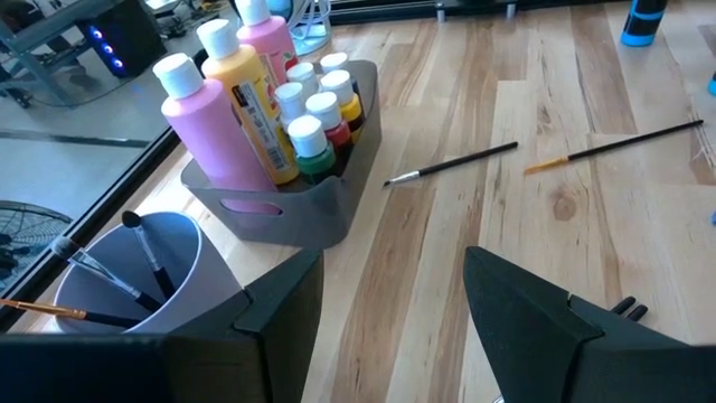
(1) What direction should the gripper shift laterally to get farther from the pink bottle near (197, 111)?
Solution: right
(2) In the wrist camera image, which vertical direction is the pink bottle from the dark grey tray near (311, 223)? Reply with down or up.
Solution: up
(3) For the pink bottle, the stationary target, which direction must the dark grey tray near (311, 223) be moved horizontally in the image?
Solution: left
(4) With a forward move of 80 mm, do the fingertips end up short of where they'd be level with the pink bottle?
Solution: yes
